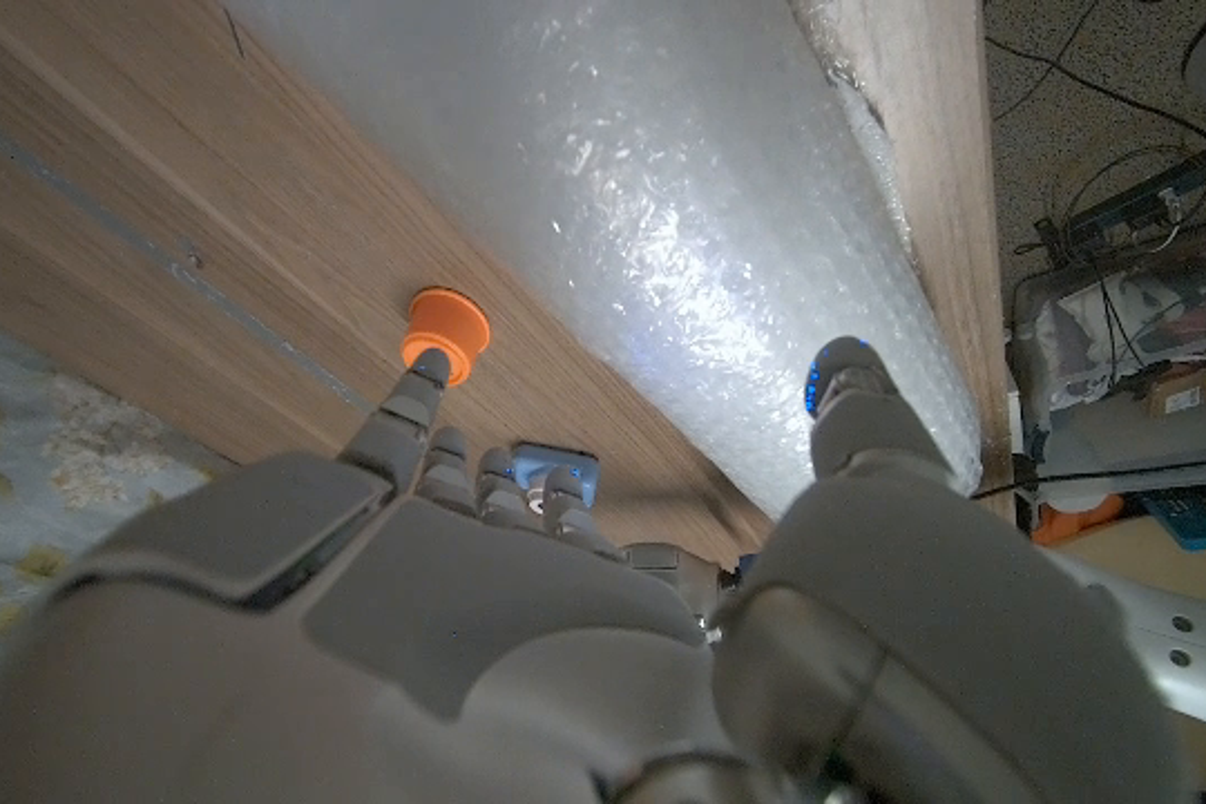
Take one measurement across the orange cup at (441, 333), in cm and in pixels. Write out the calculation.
Real span ≈ 5.2 cm
Opposite edges: (409, 318), (482, 352)
Span in the image = √((482 - 409)² + (352 - 318)²) = 81 px
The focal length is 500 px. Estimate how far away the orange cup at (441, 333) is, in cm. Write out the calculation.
Depth = focal length · real span / span in the image = 500 · 5.2 / 81 = 32.1 cm
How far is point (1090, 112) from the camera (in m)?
1.017
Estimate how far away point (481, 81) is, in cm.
12.2
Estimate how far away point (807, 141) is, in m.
0.149
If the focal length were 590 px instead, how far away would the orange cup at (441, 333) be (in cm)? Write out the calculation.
Depth = focal length · real span / span in the image = 590 · 5.2 / 81 = 37.9 cm
